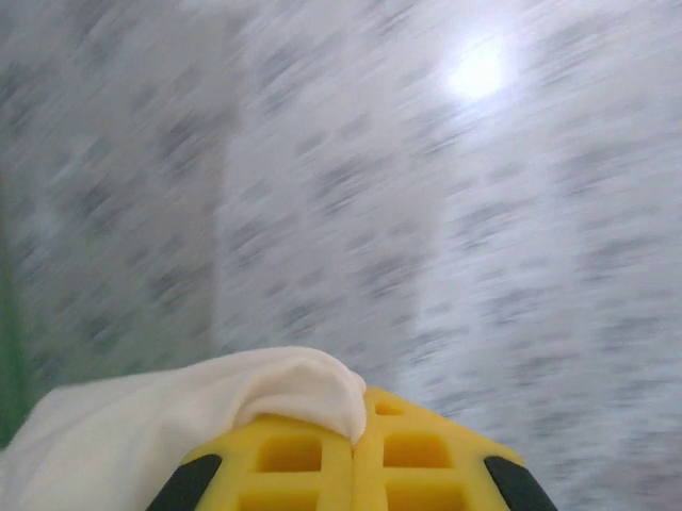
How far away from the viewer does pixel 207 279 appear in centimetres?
35.7

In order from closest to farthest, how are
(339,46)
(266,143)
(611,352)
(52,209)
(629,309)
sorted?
(339,46) < (266,143) < (52,209) < (629,309) < (611,352)

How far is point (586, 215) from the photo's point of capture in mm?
327

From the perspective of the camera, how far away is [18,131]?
0.30 metres

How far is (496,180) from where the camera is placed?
0.31m

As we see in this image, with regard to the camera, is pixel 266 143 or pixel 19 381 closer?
pixel 266 143

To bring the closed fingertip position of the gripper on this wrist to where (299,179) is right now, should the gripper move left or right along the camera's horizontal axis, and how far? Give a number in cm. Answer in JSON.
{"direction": "left", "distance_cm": 3.6}

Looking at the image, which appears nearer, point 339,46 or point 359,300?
point 339,46

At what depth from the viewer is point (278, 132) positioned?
0.30m

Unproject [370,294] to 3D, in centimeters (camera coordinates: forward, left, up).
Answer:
(36.3, -2.1, -3.3)

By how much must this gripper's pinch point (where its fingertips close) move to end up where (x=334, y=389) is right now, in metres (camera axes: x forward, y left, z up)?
(-0.017, 0.004, 0.011)

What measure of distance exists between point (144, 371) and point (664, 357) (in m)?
0.51

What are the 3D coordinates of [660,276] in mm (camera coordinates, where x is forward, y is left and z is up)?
(354, -269, -17)

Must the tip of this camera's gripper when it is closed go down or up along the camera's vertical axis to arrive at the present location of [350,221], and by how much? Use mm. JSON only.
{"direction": "up", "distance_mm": 62}

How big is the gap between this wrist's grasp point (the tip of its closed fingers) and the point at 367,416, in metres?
0.02

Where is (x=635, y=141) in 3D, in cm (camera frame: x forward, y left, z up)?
(29.9, -20.9, 8.3)

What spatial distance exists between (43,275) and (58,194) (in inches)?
3.25

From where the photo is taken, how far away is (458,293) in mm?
363

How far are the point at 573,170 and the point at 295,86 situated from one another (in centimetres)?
21.2

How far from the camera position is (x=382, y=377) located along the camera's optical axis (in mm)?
412

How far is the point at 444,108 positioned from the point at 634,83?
12.8 centimetres

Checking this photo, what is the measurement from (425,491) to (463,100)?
0.907 ft

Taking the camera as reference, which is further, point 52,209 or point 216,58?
point 52,209

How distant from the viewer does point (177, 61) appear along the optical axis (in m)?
0.28

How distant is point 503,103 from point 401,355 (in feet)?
0.77

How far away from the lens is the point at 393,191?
0.32 metres

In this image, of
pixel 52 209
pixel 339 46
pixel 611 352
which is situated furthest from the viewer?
pixel 611 352
